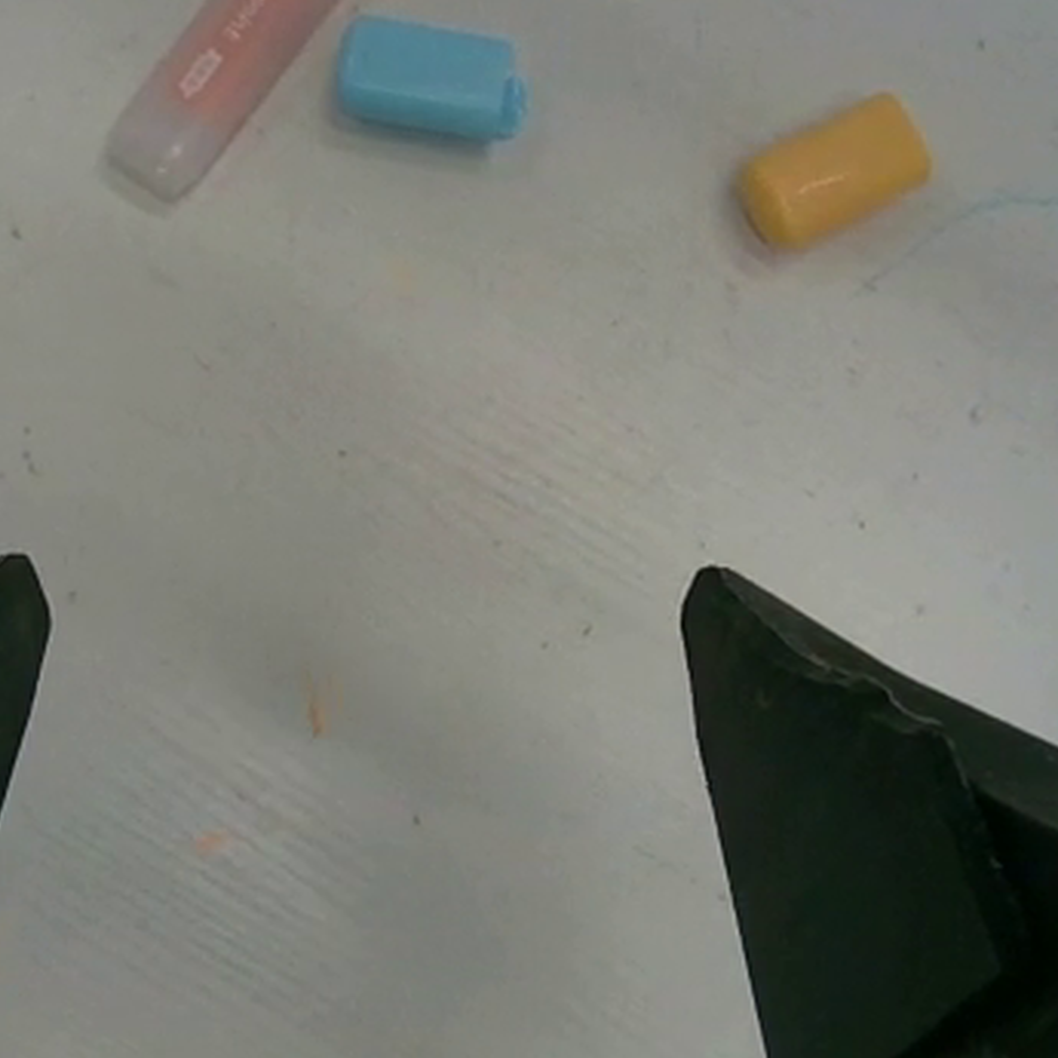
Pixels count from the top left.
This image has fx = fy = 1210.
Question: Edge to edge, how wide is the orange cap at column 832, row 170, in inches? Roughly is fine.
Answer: Around 1 inch, I'd say.

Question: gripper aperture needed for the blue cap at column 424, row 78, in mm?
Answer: About 25 millimetres across.

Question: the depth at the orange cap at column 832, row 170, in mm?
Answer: 274 millimetres from the camera.

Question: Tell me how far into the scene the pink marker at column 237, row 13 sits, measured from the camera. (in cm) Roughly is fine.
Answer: That's 28 centimetres.

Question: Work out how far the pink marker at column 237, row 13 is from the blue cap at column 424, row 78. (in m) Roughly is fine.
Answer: The distance is about 0.05 metres.

